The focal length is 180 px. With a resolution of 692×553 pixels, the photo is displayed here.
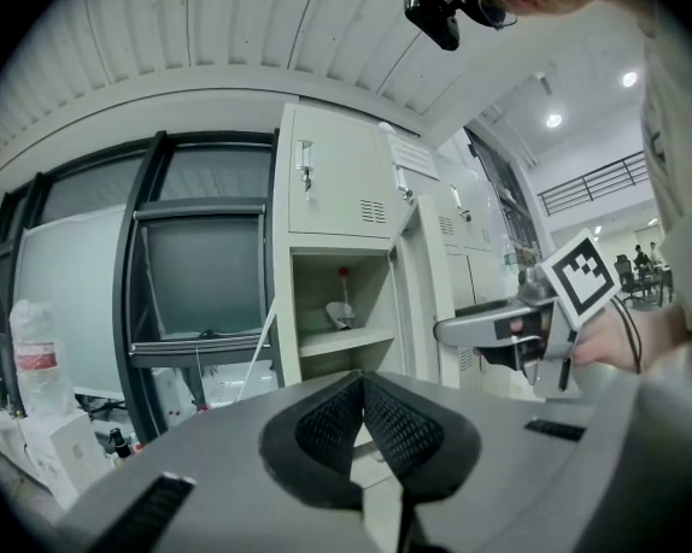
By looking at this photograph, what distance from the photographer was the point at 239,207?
97.0 cm

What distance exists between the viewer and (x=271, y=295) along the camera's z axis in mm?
966

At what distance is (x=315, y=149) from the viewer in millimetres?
426

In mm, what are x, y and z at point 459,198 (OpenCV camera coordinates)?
(464, -328, 641)

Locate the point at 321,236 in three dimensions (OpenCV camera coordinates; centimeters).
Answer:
(-5.3, -8.6, 38.8)

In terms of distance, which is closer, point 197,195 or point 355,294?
point 355,294

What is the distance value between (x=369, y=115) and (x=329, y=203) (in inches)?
55.90

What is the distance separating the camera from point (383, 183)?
0.488 meters

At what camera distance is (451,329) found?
168 millimetres

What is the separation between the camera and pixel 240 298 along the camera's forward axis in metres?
1.028

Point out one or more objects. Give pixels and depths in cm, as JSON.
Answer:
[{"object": "open locker", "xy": [342, 303], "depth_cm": 71.3}]

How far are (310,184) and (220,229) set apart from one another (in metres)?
0.972

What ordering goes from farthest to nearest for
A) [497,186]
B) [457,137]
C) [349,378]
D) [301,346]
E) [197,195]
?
[497,186], [457,137], [197,195], [301,346], [349,378]

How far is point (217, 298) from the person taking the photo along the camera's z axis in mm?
986

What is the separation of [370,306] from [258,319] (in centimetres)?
78.8

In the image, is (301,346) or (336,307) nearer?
(301,346)

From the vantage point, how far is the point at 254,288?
1.058 m

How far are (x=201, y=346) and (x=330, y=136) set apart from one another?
42.83 inches
